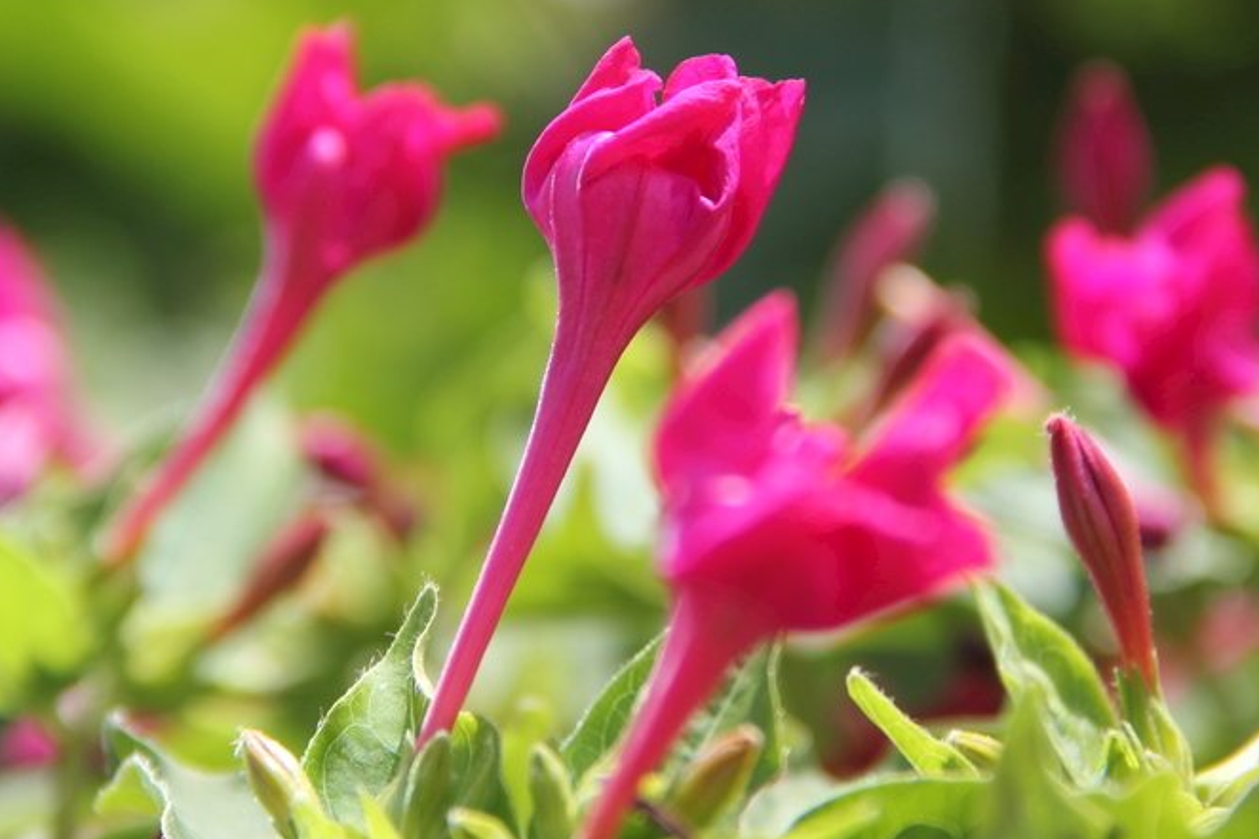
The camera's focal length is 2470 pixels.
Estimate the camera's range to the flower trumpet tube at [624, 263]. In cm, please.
15.9 centimetres

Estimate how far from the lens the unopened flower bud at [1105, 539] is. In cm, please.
16.6 centimetres

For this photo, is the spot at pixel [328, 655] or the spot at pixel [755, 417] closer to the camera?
the spot at pixel [755, 417]

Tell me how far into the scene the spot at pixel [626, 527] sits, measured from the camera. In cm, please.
21.7 centimetres

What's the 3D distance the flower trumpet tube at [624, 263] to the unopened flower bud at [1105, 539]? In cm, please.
3.8 centimetres

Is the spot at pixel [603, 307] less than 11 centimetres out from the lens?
no

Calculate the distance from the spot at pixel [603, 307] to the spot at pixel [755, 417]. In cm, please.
1.6 centimetres

